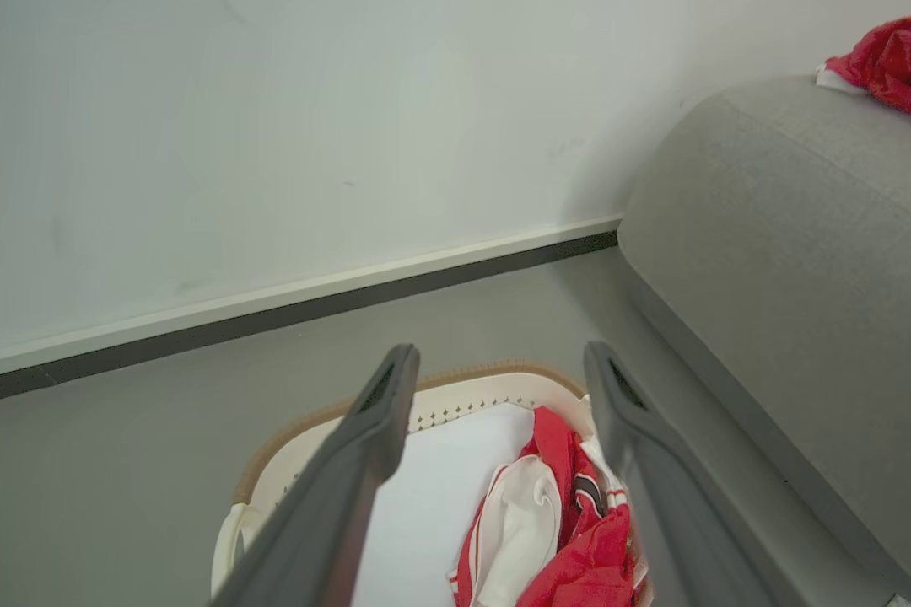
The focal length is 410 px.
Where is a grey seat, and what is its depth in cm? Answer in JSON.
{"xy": [826, 228], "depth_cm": 35.5}
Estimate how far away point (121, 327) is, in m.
0.47
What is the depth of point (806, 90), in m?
0.42
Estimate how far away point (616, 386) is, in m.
0.09
